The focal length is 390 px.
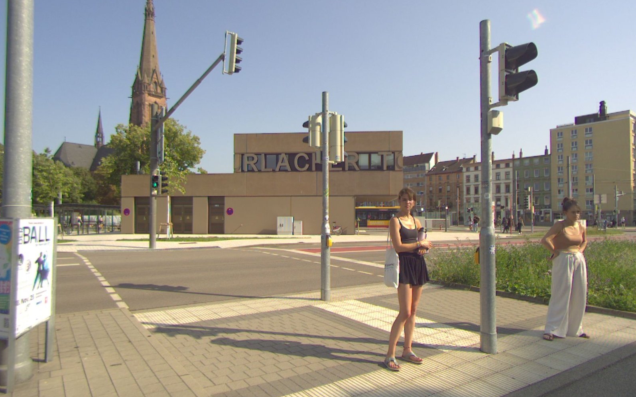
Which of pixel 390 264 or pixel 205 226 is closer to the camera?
pixel 390 264

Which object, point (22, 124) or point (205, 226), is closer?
point (22, 124)

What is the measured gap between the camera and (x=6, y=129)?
9.99 feet

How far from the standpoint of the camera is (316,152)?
6.90m

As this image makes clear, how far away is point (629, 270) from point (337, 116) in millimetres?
7452

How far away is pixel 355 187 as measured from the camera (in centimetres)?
2961

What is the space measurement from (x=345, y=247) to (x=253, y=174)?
15.7 m

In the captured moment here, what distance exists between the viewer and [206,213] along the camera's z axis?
99.5ft

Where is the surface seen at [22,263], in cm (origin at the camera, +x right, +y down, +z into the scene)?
(-236, 50, 309)

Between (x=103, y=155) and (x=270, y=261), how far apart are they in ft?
254

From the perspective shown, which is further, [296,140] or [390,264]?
[296,140]

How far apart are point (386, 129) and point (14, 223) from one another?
28.1 metres

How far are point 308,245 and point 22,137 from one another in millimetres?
14471

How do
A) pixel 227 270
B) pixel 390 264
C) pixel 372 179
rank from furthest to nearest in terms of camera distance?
1. pixel 372 179
2. pixel 227 270
3. pixel 390 264

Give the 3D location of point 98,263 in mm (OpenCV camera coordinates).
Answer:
(-5793, 1652, 10260)

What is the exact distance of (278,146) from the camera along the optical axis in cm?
3010

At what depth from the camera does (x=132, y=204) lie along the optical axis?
1216 inches

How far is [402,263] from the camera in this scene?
12.8ft

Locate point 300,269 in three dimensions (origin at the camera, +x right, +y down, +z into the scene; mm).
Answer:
(-451, 1757, 10018)

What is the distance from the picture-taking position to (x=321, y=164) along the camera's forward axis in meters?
6.79

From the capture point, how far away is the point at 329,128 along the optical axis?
7019 millimetres

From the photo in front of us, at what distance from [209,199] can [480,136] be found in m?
28.2

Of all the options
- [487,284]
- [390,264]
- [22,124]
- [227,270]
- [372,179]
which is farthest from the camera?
[372,179]
